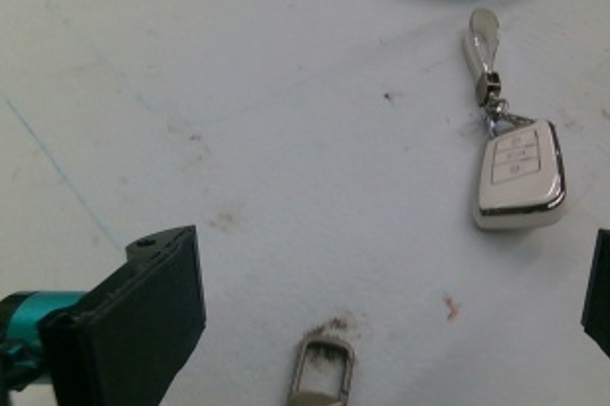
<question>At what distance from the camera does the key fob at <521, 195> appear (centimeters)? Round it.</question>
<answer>The depth of the key fob at <521, 195> is 20 cm.</answer>
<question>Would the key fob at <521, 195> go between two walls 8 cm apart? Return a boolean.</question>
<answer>true</answer>
